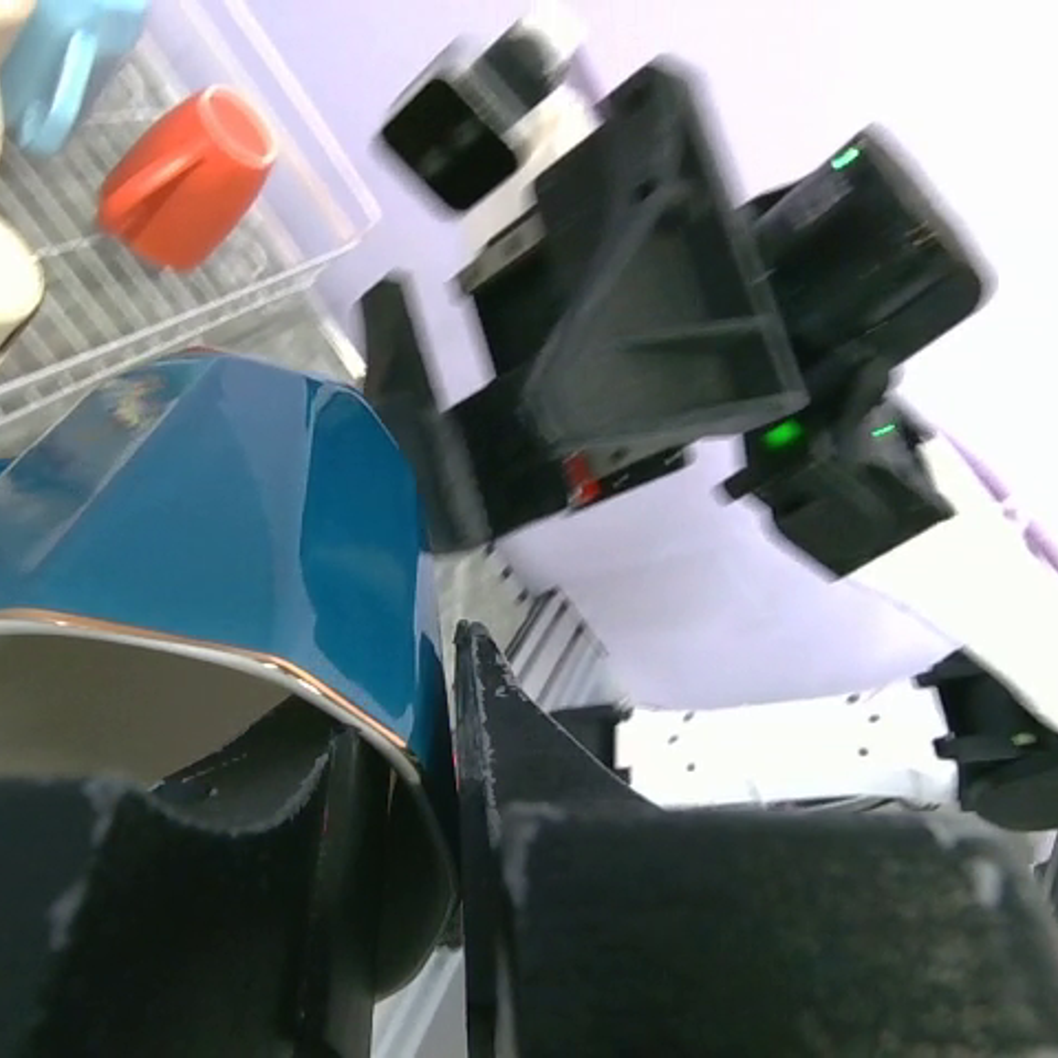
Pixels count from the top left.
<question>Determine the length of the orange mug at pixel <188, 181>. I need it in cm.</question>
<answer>It comes to about 12.3 cm.</answer>
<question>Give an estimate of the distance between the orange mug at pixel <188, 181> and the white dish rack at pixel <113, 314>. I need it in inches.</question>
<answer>Around 4.5 in.</answer>
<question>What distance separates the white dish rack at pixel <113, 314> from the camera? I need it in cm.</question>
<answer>60.4 cm or so.</answer>
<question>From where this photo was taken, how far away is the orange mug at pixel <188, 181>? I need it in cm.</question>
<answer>Close to 54.5 cm.</answer>
